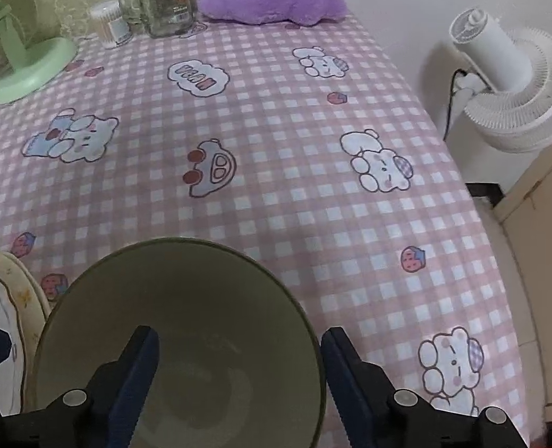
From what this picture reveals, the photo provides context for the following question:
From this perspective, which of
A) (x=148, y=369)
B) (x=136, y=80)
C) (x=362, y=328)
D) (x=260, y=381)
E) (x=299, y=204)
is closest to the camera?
(x=148, y=369)

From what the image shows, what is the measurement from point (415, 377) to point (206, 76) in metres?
0.373

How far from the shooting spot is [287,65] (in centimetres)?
37.4

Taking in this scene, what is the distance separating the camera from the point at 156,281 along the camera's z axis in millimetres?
136

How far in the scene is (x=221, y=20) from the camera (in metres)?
0.448

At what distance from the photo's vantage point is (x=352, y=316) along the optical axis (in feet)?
0.737

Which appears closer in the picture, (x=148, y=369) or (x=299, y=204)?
(x=148, y=369)

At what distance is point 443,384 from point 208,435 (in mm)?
176

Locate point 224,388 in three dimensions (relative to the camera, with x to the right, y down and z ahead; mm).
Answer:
(-21, 72, 130)

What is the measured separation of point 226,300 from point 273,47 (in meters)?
0.382

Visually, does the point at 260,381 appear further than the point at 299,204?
No

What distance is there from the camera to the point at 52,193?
0.270 meters

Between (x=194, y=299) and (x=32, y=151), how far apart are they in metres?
0.321

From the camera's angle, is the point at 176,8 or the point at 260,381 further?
the point at 176,8

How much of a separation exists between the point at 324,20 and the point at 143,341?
20.97 inches

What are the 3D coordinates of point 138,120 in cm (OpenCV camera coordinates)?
(-14.4, -11.4, 32.0)

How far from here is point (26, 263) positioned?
0.757 feet

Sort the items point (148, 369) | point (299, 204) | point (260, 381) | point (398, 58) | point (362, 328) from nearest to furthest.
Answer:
1. point (148, 369)
2. point (260, 381)
3. point (362, 328)
4. point (299, 204)
5. point (398, 58)

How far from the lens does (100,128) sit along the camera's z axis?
31.6cm

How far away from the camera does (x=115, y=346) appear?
130 millimetres

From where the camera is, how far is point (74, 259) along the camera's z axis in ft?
0.774

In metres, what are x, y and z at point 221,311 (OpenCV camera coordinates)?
(-0.023, 0.037, 0.135)

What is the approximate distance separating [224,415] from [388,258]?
6.94 inches
